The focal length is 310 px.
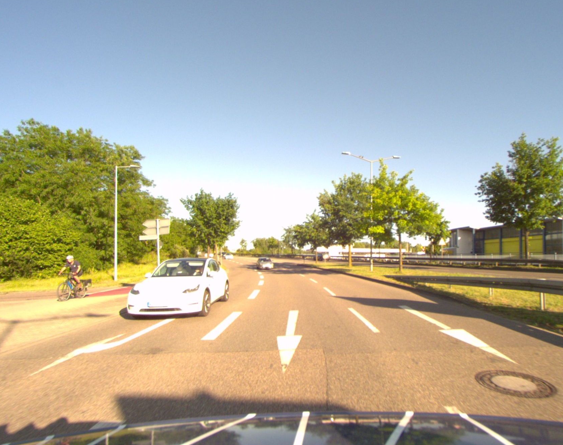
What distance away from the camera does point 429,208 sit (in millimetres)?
18666

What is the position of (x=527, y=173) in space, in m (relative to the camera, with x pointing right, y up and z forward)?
(17.48, 3.46, 20.73)

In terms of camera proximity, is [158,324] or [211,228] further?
[211,228]

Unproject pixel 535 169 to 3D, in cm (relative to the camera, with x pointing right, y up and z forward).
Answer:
(1849, 388, 2123)

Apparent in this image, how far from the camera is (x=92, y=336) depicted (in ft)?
23.2

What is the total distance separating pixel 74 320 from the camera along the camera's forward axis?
880cm

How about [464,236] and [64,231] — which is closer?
[64,231]

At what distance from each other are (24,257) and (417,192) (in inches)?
1008

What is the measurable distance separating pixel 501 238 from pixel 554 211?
23.1 m

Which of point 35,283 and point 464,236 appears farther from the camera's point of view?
point 464,236

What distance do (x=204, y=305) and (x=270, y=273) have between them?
21.0 meters

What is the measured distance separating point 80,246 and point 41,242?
5444mm

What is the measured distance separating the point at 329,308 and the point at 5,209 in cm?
2299

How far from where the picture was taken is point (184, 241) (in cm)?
7124

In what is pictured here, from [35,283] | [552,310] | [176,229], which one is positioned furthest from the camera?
[176,229]

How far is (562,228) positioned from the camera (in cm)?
3254

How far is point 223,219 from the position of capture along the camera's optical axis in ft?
92.1

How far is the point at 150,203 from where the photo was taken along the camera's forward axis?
127 ft

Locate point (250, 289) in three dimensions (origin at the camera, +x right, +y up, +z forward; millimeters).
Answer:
(-1563, -3564, 16160)

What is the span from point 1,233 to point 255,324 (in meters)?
21.2

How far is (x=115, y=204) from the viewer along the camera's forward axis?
29.4 metres

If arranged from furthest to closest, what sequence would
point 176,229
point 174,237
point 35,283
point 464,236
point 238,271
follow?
point 176,229
point 174,237
point 464,236
point 238,271
point 35,283

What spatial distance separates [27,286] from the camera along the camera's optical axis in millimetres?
19347
